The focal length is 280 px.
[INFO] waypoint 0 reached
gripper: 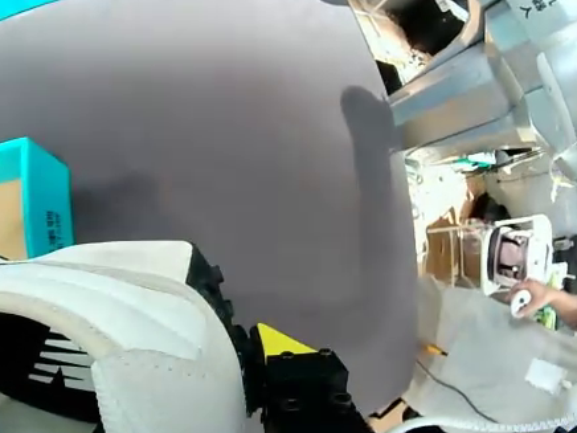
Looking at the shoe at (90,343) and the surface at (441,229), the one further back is the surface at (441,229).
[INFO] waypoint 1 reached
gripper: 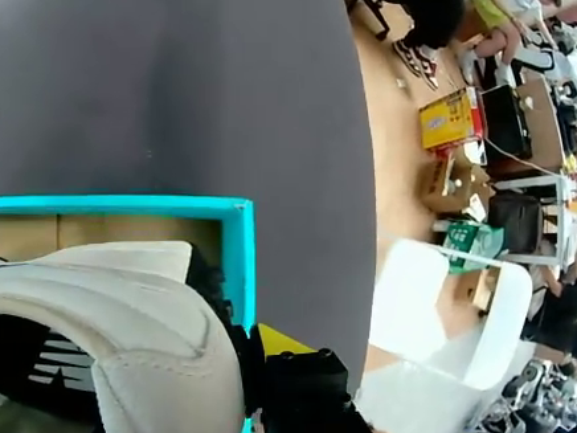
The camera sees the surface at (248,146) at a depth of 14 in.
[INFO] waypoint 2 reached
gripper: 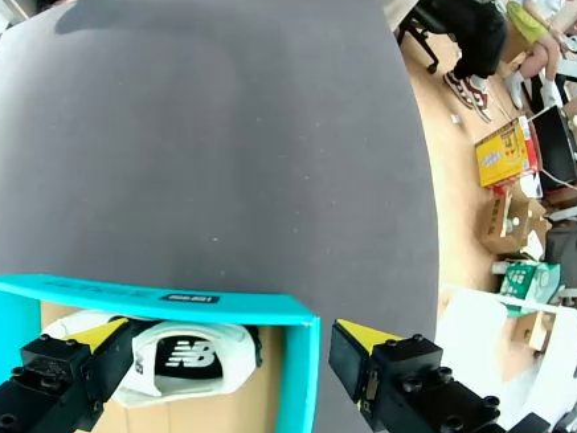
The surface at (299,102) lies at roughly 15 in from the camera.
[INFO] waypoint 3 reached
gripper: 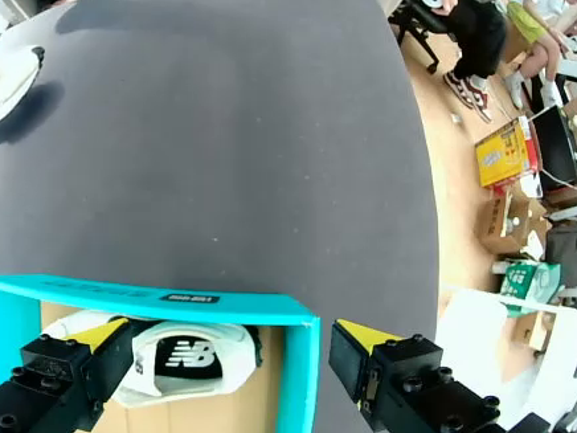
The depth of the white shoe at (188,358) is 10 in.
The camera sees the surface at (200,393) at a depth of 8 in.
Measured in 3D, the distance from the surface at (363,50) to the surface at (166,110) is 14 in.
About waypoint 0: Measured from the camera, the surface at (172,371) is 2 in away.
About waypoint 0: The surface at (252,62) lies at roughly 18 in from the camera.
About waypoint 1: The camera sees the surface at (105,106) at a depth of 11 in.
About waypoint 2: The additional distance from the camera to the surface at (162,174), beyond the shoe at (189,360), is 3 in.
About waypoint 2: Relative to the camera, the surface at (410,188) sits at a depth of 16 in.
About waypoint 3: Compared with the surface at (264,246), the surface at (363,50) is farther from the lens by 3 in.
